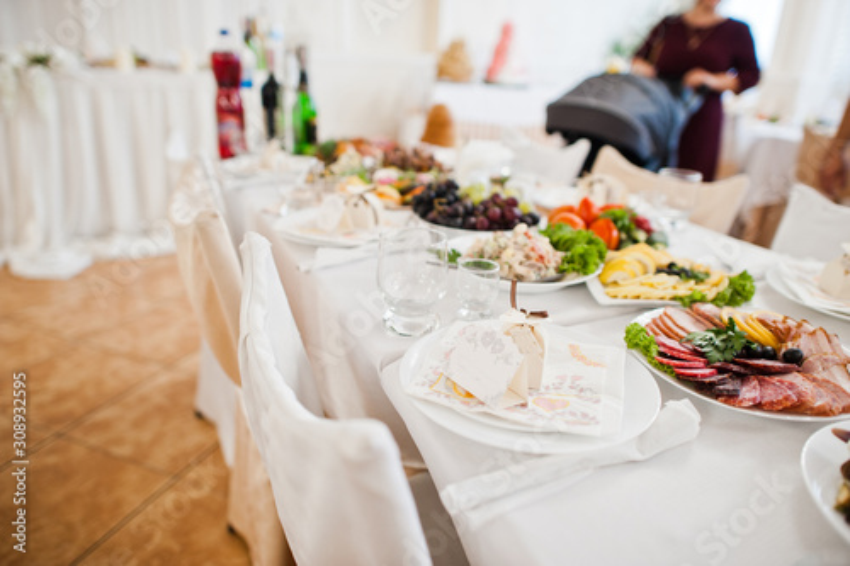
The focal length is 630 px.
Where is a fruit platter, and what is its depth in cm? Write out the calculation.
Location: (473, 206)
Opposite edges: (413, 201), (539, 216)
Span in pixels = sqrt((539 - 413)**2 + (216 - 201)**2) = 127 px
True span ~ 23.2 cm
Depth = focal length * true span / span in pixels = 630 * 23.2 / 127 = 115.1 cm
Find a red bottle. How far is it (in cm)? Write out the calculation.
Location: (228, 99)
Opposite edges: (223, 29), (232, 155)
Span in pixels = sqrt((232 - 223)**2 + (155 - 29)**2) = 126 px
True span ~ 34.0 cm
Depth = focal length * true span / span in pixels = 630 * 34.0 / 126 = 170.0 cm
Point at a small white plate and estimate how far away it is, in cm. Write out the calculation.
Location: (536, 439)
Opposite edges: (410, 398), (651, 418)
Span in pixels = sqrt((651 - 410)**2 + (418 - 398)**2) = 242 px
True span ~ 25.4 cm
Depth = focal length * true span / span in pixels = 630 * 25.4 / 242 = 66.1 cm
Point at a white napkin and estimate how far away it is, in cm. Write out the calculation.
Location: (563, 468)
Opposite edges: (447, 509), (699, 420)
Span in pixels = sqrt((699 - 447)**2 + (509 - 420)**2) = 267 px
True span ~ 26.1 cm
Depth = focal length * true span / span in pixels = 630 * 26.1 / 267 = 61.6 cm
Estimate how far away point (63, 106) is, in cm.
241.5
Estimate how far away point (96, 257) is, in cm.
256.4
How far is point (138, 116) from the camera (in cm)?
253.5
